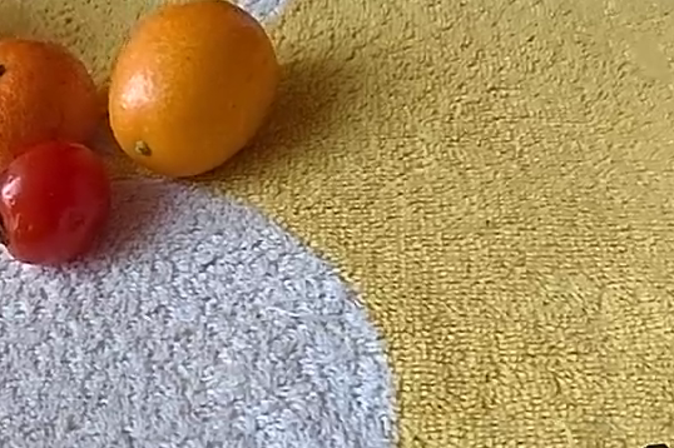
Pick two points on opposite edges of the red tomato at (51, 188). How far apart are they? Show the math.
Real size ≈ 2.8 cm
Opposite edges: (51, 140), (51, 264)
Size in pixels = 264 − 140 = 124 px
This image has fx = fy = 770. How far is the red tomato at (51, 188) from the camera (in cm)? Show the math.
Distance = focal length × real size / size in pixels = 770 × 2.8 / 124 = 17.4 cm
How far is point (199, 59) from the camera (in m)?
0.169
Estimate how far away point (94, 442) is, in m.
0.146
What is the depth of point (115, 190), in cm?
19.0
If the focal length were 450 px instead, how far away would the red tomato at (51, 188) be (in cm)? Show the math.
Distance = focal length × real size / size in pixels = 450 × 2.8 / 124 = 10.2 cm
